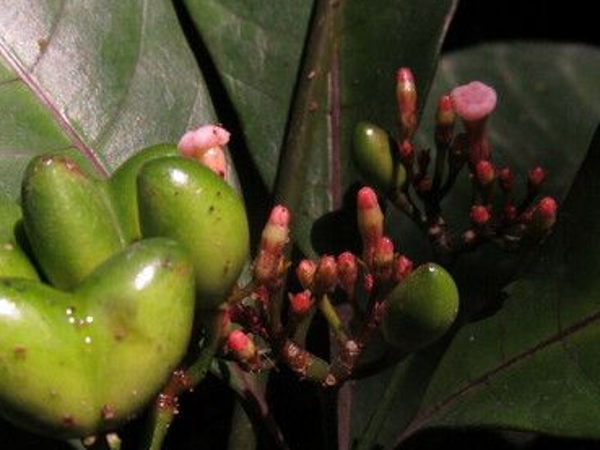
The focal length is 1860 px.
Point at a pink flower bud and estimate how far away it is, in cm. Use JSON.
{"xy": [475, 116], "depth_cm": 18.5}
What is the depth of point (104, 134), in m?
0.19
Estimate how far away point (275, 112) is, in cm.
19.6
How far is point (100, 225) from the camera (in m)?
0.15
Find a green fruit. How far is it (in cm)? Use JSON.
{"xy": [75, 340], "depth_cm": 14.5}
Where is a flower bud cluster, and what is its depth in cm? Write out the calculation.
Pixel: (443, 171)
Edges: (363, 124), (543, 236)
Span in pixels = √((543 − 363)² + (236 − 124)²) = 212 px
Real span ≈ 2.1 cm
Depth = focal length × real span ÷ span in pixels = 1860 × 2.1 ÷ 212 = 18.4 cm
